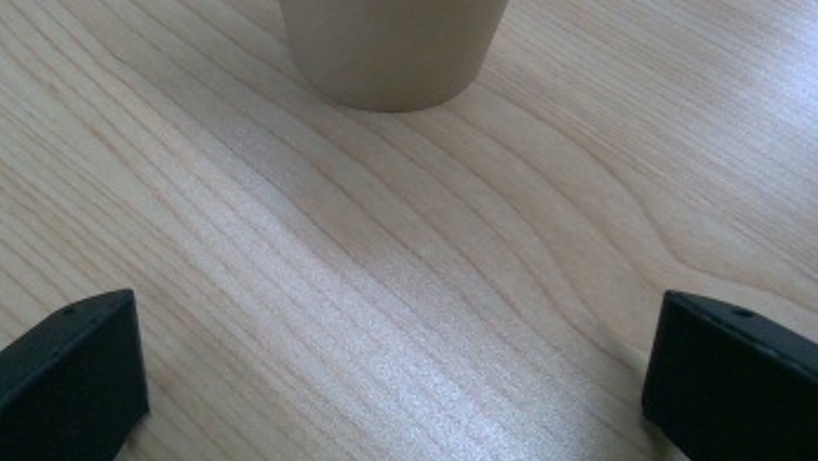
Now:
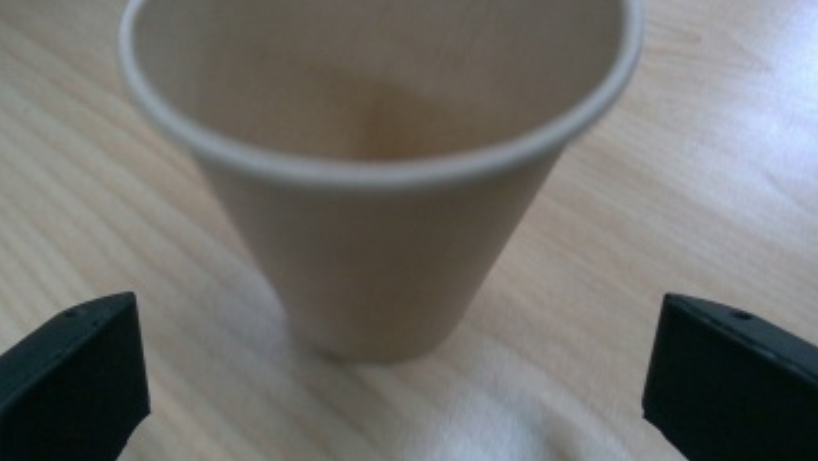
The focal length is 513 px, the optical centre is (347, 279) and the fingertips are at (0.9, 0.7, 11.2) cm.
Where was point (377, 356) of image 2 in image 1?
[385, 107]
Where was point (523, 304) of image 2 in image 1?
[536, 73]
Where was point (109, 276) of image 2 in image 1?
[112, 27]
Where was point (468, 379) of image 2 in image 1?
[478, 130]
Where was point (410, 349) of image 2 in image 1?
[418, 102]
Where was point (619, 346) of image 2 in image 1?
[632, 113]
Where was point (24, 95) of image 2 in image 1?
out of view
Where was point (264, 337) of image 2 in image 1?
[271, 82]
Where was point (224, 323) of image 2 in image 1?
[228, 71]
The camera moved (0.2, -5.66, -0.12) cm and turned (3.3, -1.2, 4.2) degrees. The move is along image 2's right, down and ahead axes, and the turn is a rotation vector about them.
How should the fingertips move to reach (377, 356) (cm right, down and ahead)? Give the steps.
Match in image 1: (385, 107)
Lens distortion: small
With the camera's turn undone = (385, 107) rotated by (-3.3, 1.2, -4.2) degrees = (384, 136)
Disparity in y = 136 - 356 = -220 px
Pixels from centre = 136 - 279 = -143 px
Depth = (focal length * move down - pixels from centre * move ahead) / disparity = (513 * (-5.66) - (-143) * (-0.12)) / (-220) = (-2903.58 - 17.16) / (-220) = -2920.74 / (-220) = 13.3 cm
Right of the camera = (x - centre x) * depth / focal length = (377 - 347) * 13.3 / 513 = 0.8 cm
Down from the camera = (y - centre y) * depth / focal length = (356 - 279) * 13.3 / 513 = 2.0 cm
Offset = (right, down, depth) - fingertips = (0.8, 2.0, 13.3) - (0.9, 0.7, 11.2) = (-0.1, 1.3, 2.1) cm
Between the fingers? no
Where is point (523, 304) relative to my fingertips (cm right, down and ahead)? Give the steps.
Match in image 1: (536, 73)
Lens distortion: small
With the camera's turn undone = (536, 73) rotated by (-3.3, 1.2, -4.2) degrees = (530, 92)
Disparity in y = 92 - 304 = -212 px
Pixels from centre = 92 - 279 = -187 px
Depth = (focal length * move down - pixels from centre * move ahead) / disparity = (513 * (-5.66) - (-187) * (-0.12)) / (-212) = (-2903.58 - 22.44) / (-212) = -2926.02 / (-212) = 13.8 cm
Right of the camera = (x - centre x) * depth / focal length = (523 - 347) * 13.8 / 513 = 4.7 cm
Down from the camera = (y - centre y) * depth / focal length = (304 - 279) * 13.8 / 513 = 0.7 cm
Offset = (right, down, depth) - fingertips = (4.7, 0.7, 13.8) - (0.9, 0.7, 11.2) = (3.8, 0.0, 2.6) cm
Between the fingers? no
